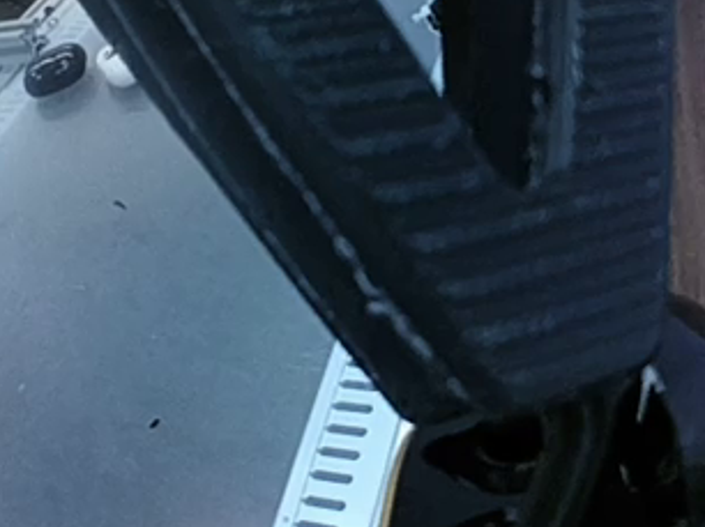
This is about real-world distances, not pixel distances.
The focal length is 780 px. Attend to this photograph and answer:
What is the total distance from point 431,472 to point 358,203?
0.052m

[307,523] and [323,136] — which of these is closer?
[323,136]

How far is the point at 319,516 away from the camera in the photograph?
0.299m

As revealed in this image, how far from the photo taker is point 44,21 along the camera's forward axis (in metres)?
0.674

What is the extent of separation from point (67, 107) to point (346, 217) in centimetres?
56.0

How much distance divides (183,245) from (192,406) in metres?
0.104

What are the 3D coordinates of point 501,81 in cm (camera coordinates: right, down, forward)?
(1.6, -1.9, 8.0)

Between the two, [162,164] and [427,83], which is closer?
[427,83]

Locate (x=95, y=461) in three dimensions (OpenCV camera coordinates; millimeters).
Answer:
(-120, 92, 344)

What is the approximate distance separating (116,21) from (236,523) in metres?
0.266

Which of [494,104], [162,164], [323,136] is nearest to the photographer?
[323,136]

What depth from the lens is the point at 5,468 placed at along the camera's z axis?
0.354 meters

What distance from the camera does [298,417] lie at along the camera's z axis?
33.2 centimetres

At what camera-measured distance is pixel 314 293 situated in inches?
2.76

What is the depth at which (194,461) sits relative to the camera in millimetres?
331

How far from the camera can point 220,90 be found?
2.71 inches

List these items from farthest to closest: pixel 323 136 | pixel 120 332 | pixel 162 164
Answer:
pixel 162 164 → pixel 120 332 → pixel 323 136

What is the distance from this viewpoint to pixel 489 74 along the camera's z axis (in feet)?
0.264

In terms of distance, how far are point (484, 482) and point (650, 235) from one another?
0.046m

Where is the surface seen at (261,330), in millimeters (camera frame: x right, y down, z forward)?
(-43, 32, 369)

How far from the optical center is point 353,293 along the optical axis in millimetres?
66

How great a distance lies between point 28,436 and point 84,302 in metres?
0.083

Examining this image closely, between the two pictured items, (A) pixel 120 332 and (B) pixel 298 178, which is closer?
(B) pixel 298 178
